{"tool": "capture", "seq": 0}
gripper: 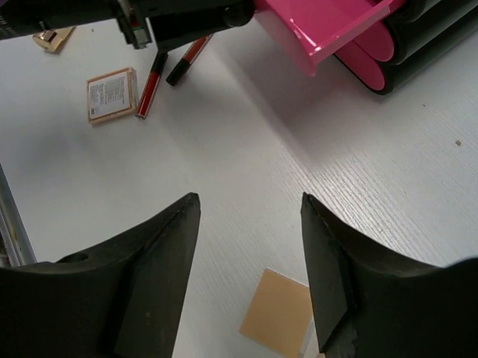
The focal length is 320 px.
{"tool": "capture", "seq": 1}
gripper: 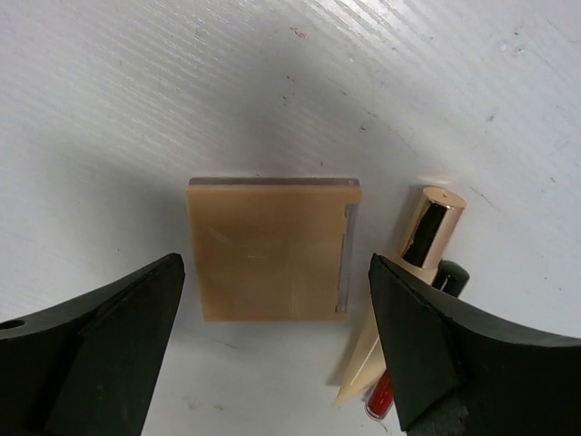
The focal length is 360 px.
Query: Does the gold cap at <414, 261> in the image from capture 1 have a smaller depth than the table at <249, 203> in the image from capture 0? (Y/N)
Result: Y
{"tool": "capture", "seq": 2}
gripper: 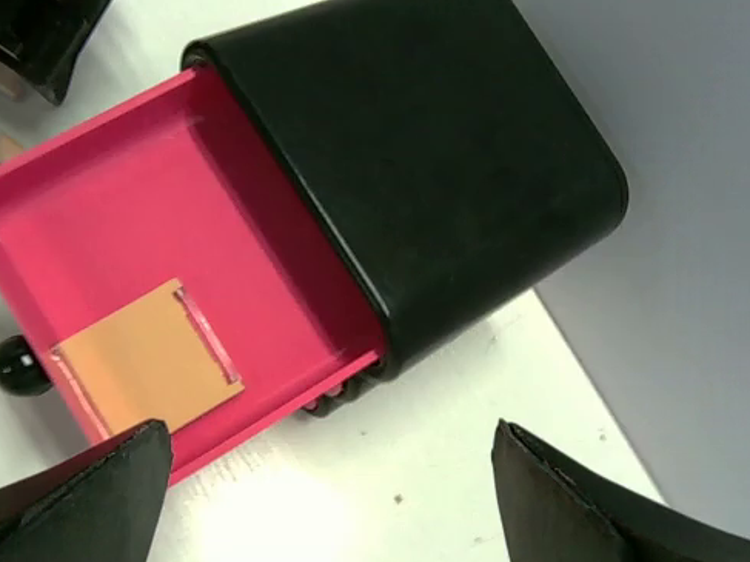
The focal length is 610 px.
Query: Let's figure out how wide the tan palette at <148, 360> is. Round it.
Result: 0.07 metres
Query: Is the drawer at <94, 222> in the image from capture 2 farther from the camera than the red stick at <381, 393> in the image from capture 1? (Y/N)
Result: Y
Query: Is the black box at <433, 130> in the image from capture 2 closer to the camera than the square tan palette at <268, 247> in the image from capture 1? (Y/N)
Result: N
